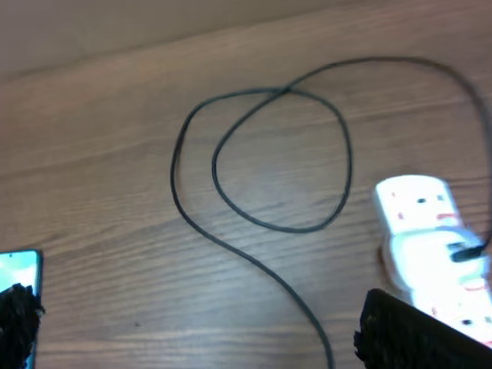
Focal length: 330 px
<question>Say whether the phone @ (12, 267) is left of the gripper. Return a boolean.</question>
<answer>True</answer>
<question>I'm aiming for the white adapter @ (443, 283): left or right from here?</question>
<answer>right</answer>
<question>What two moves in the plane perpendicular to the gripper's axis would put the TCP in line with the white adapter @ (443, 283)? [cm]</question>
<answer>right by 19.7, down by 11.6</answer>
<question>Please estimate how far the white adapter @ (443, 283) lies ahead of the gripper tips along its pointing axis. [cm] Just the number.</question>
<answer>14.1</answer>
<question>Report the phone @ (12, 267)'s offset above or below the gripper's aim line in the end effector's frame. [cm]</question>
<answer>down by 18.0</answer>
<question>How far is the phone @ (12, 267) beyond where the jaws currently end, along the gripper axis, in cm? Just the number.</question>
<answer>24.0</answer>
